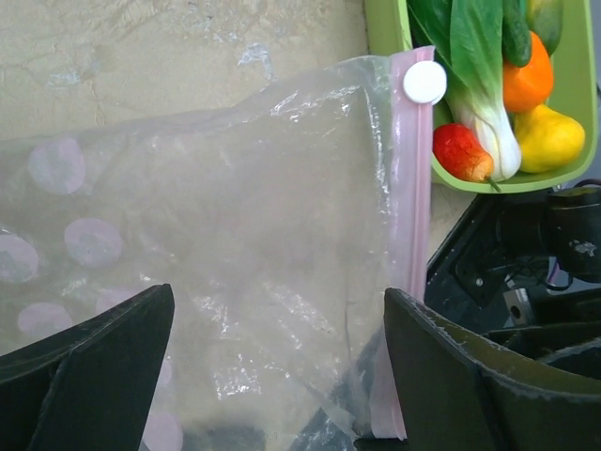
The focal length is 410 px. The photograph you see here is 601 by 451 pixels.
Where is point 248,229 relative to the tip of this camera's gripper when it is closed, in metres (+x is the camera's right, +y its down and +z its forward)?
(-0.036, -0.021, 0.199)

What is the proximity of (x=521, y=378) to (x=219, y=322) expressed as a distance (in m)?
0.299

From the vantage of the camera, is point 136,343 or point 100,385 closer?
point 100,385

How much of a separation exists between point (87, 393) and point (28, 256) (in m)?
0.254

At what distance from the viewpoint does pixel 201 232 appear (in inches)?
13.33

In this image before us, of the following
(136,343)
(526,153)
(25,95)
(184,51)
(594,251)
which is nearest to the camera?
(136,343)

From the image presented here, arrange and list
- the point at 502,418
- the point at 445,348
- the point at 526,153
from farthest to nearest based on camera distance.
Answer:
the point at 526,153 > the point at 445,348 > the point at 502,418

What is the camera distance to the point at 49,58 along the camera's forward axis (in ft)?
0.982

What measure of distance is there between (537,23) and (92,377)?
553 mm

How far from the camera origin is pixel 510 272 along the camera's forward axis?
49.6 cm

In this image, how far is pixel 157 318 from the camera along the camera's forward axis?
5.12 inches

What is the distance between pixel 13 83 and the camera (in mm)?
289

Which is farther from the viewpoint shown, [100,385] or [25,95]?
[25,95]

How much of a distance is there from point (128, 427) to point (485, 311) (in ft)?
1.521

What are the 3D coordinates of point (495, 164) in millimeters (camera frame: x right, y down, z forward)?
(202, -63, 421)

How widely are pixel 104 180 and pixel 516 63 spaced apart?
0.397 m

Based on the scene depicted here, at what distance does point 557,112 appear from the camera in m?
0.455

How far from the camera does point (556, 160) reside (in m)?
0.443

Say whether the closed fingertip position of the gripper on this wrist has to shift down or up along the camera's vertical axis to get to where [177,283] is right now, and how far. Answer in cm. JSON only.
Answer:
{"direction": "down", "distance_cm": 2.3}

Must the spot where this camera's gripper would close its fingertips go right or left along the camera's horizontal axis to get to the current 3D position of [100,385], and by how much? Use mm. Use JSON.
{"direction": "left", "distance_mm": 38}

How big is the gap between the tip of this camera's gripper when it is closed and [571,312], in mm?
127

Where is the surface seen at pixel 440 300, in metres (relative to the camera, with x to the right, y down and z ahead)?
(0.158, 0.084, 0.457)

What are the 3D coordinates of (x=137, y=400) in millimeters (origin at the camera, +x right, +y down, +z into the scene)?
(-47, 50, 114)

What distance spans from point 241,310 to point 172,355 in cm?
6.7

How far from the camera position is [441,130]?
420mm

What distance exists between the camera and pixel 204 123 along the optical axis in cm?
34.5
